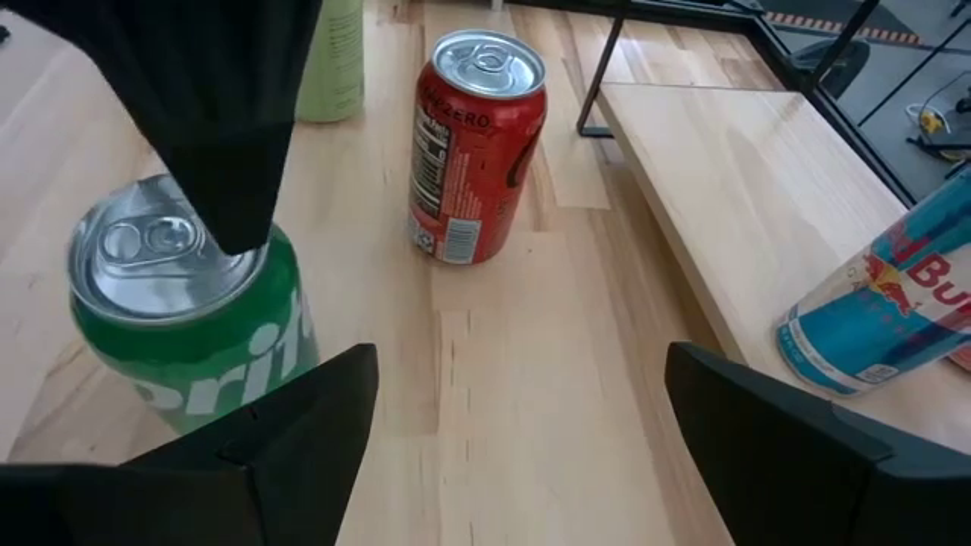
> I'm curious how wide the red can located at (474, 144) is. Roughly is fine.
6 centimetres
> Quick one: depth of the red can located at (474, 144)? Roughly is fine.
23 centimetres
